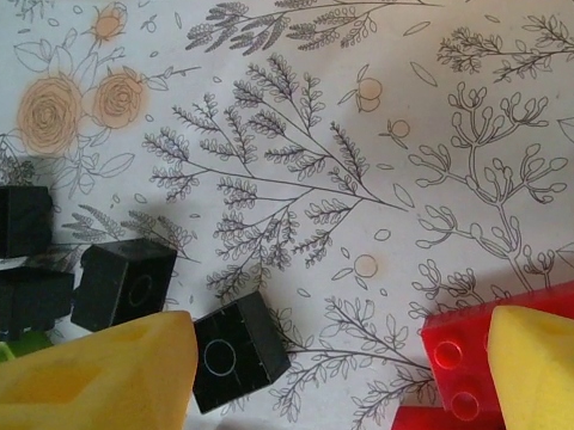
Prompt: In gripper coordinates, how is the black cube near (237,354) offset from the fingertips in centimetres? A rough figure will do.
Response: Left: 4 centimetres, down: 6 centimetres, forward: 5 centimetres.

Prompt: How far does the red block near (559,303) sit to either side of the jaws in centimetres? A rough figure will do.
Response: Right: 7 centimetres.

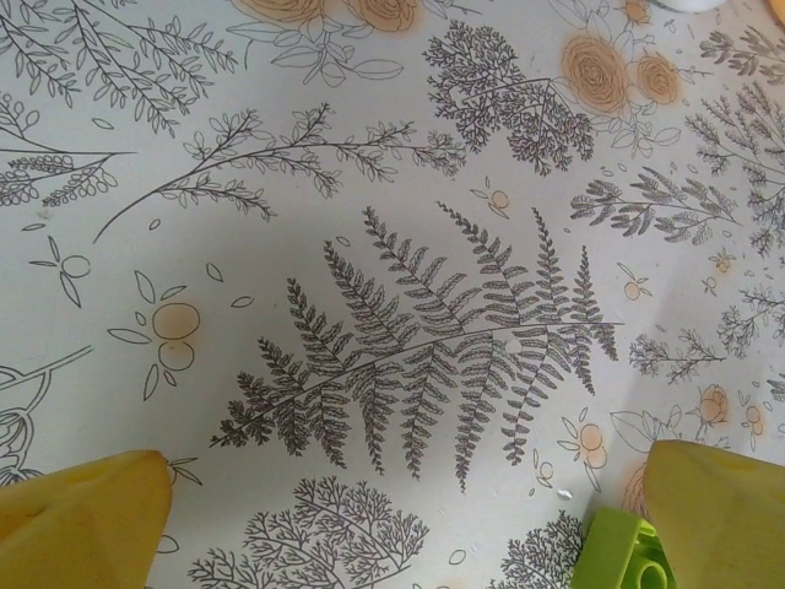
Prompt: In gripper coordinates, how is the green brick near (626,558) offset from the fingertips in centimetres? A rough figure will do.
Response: Right: 7 centimetres, down: 7 centimetres, forward: 3 centimetres.

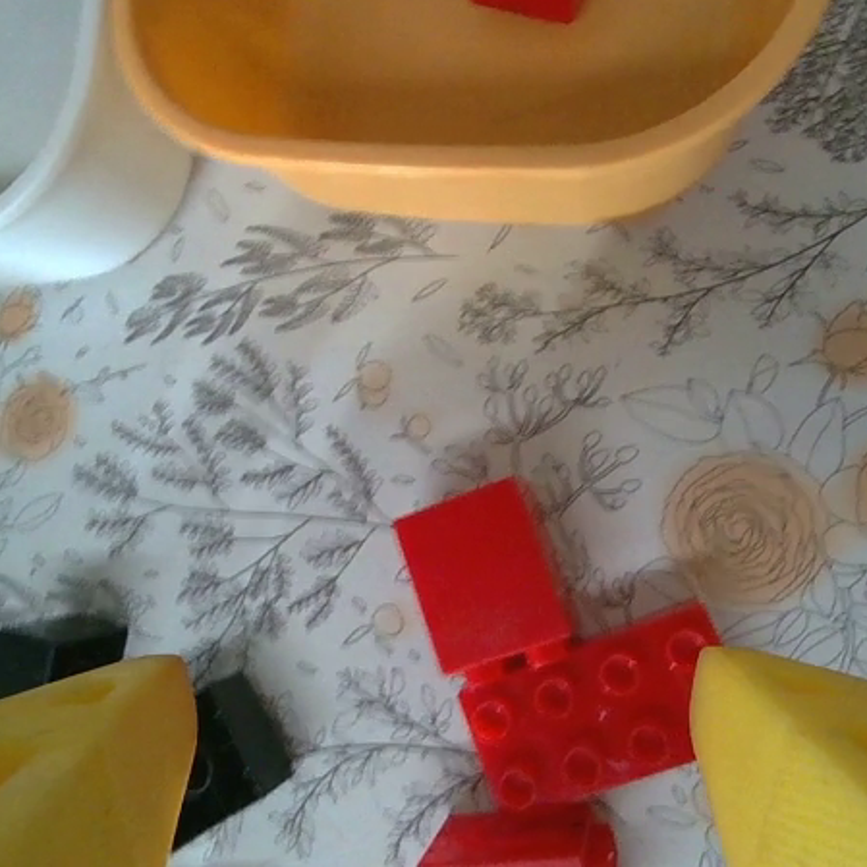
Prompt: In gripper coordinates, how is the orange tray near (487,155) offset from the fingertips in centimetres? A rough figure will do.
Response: Right: 1 centimetre, up: 5 centimetres, forward: 9 centimetres.

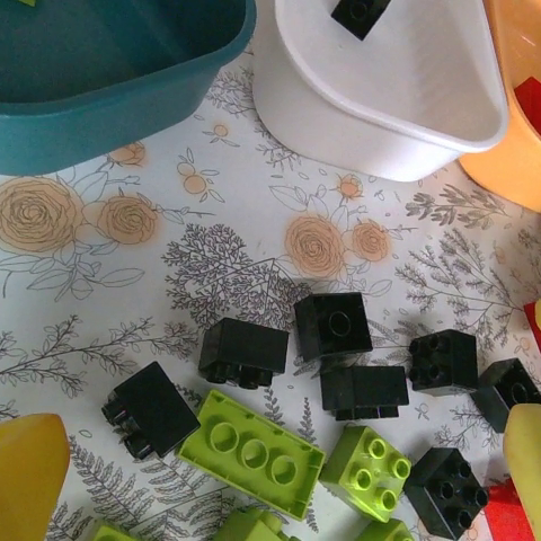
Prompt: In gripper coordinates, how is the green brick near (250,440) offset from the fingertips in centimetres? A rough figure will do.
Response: Left: 1 centimetre, down: 8 centimetres, forward: 7 centimetres.

